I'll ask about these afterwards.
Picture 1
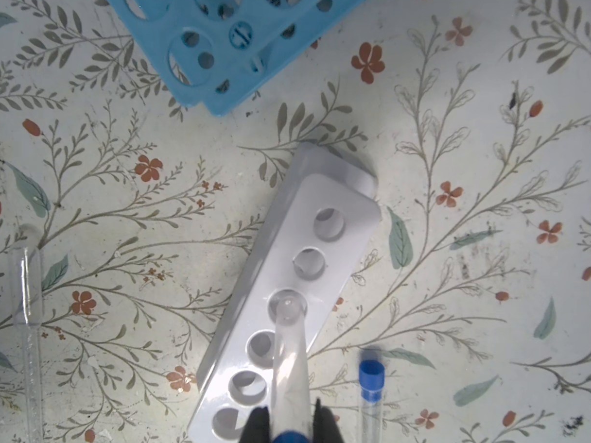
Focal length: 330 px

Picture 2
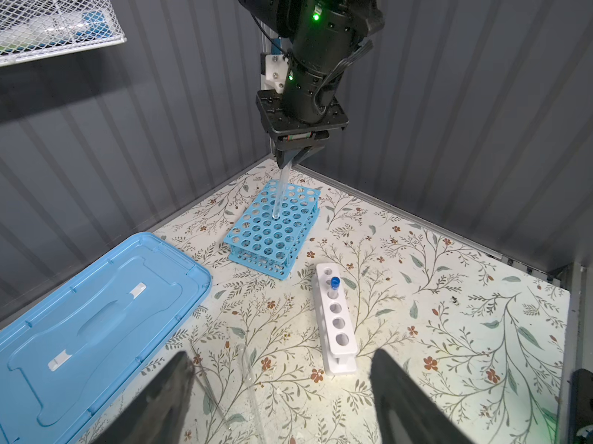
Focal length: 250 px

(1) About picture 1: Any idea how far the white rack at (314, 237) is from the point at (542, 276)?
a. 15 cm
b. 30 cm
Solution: a
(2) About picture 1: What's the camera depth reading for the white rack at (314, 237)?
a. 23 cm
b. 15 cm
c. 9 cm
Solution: b
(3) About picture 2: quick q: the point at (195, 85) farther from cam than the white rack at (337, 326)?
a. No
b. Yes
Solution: b
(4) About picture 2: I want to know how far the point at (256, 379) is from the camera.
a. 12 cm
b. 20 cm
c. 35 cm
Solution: c
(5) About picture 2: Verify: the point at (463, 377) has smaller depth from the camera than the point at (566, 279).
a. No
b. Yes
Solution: b
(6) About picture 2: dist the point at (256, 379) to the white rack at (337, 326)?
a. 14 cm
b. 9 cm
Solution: a
